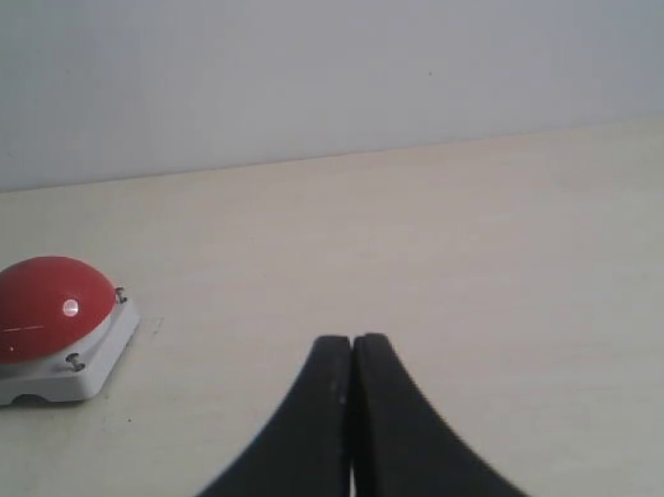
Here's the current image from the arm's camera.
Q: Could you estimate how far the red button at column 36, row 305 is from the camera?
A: about 0.394 m
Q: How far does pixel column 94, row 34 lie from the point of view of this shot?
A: about 0.593 m
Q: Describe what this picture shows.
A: A black gripper points over a mostly bare, light-coloured tabletop with a red domed button on a pale base at the left, in front of a plain greyish background.
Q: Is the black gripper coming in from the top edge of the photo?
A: No, from the bottom edge.
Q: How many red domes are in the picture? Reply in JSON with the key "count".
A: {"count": 1}
